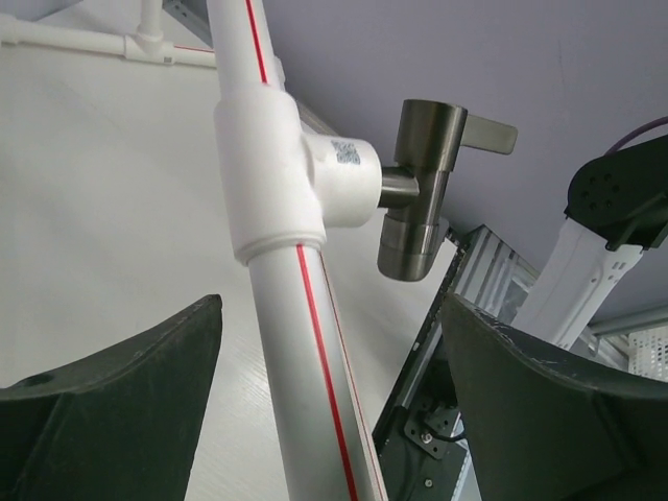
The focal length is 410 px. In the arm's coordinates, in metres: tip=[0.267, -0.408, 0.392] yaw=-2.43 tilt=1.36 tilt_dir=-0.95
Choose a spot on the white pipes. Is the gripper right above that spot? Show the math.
White pipes: pixel (303, 355)
Going straight down, the gripper lands at: (209, 402)
Error right in the picture ≈ -0.013 m (measured in the arm's xy plane; from this camera angle, the point appears right of the landing spot)
Error up in the picture ≈ -0.023 m (measured in the arm's xy plane; from this camera angle, the point appears above the landing spot)
Picture right, in the arm's axes = (cos(yaw), sin(yaw)) = (cos(-2.43), sin(-2.43)) = (-0.757, -0.653)
Picture up, in the arm's axes = (-sin(yaw), cos(yaw)) = (0.653, -0.757)
Move = error right · picture right + error up · picture up = -0.013 · (-0.757, -0.653) + (-0.023) · (0.653, -0.757) = (-0.005, 0.026) m
New position = tip + move = (0.267, -0.408) + (-0.005, 0.026) = (0.262, -0.382) m
Length of the move = √((-0.005)² + 0.026²) = 0.026 m
Lined up (within 0.02 m)? 0.026 ≥ 0.02, so no
